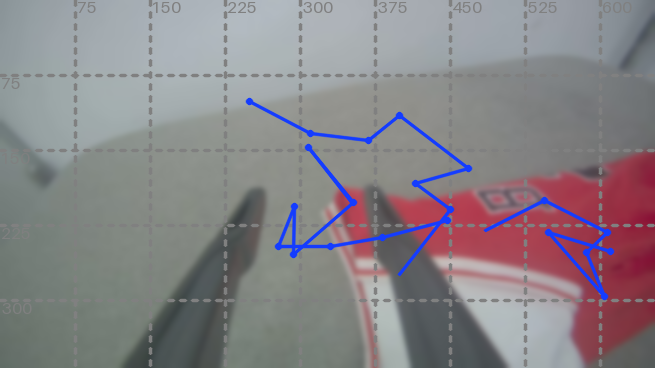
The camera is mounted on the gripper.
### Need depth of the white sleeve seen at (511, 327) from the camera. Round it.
approximately 0.16 meters

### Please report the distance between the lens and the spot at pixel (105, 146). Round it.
approximately 0.42 meters

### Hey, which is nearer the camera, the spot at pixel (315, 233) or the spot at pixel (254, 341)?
the spot at pixel (254, 341)

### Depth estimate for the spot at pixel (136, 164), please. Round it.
approximately 0.35 meters

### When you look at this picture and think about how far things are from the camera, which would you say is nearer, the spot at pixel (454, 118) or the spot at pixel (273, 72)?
the spot at pixel (454, 118)

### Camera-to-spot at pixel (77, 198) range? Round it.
approximately 0.32 meters

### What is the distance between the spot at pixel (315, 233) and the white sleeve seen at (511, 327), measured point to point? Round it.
approximately 0.16 meters

